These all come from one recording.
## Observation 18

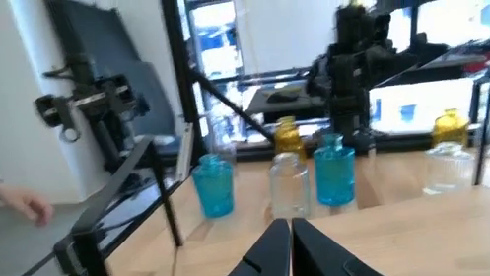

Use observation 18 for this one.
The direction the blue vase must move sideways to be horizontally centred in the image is left.
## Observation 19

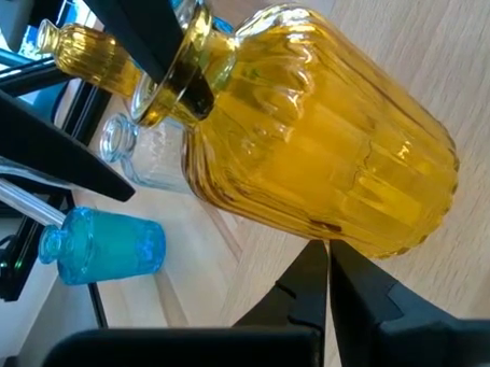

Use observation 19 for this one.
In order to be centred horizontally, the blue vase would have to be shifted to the right.
